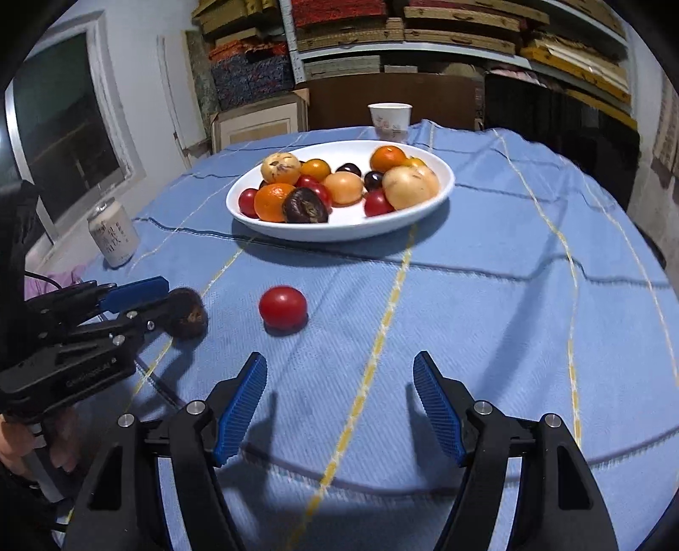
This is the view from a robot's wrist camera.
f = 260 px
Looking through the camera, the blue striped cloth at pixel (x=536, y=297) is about 15.3 centimeters away.
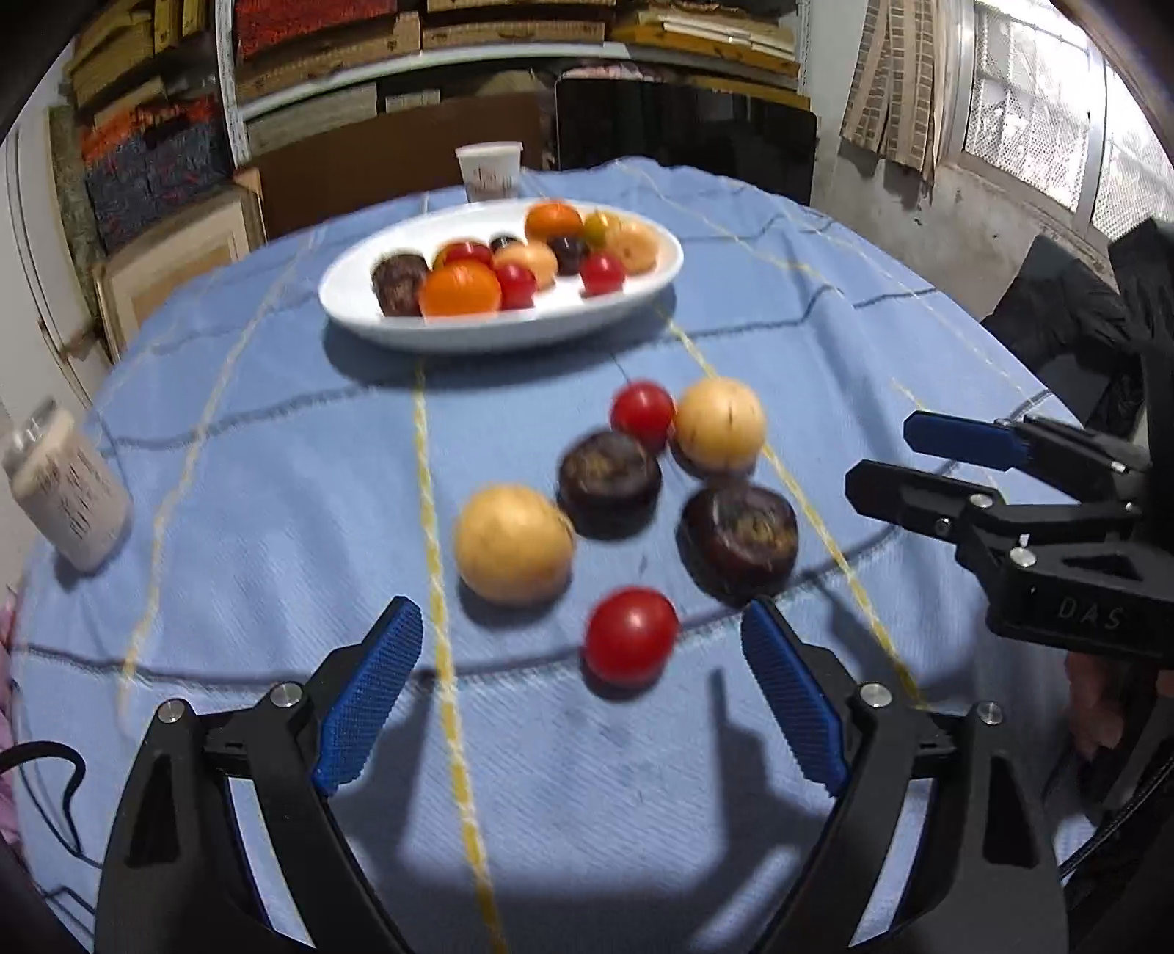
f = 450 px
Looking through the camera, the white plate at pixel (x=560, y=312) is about 20.7 centimeters away.
